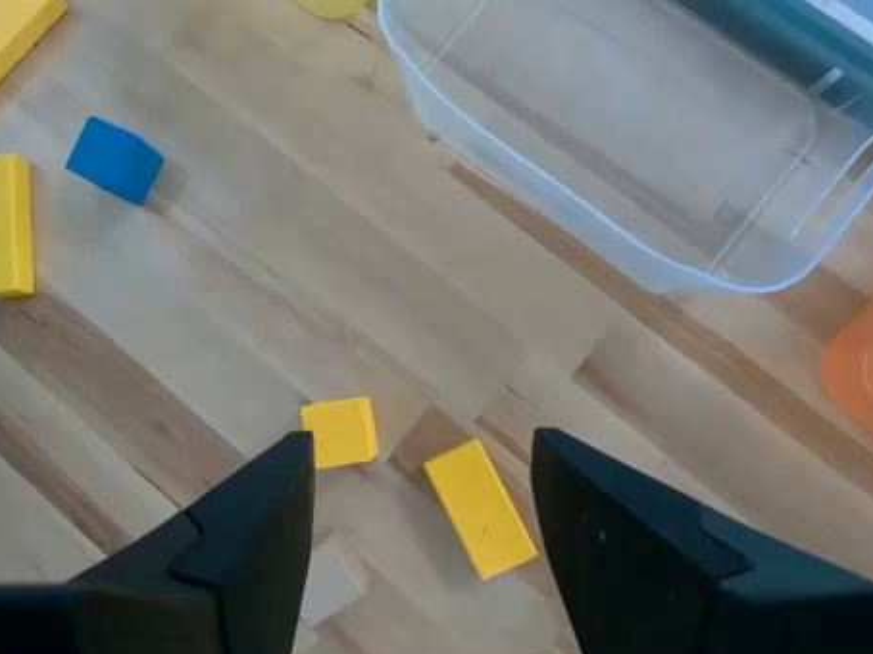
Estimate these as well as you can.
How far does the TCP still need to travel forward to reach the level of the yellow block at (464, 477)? 15.9 cm
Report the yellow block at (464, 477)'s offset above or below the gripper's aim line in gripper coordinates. Down 10.6 cm
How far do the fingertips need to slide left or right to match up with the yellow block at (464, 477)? Right 3.2 cm
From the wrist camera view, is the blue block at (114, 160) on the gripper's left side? Yep
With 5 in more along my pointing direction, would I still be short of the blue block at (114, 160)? Yep
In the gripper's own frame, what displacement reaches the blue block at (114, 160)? Left 14.1 cm, up 3.4 cm and forward 22.9 cm
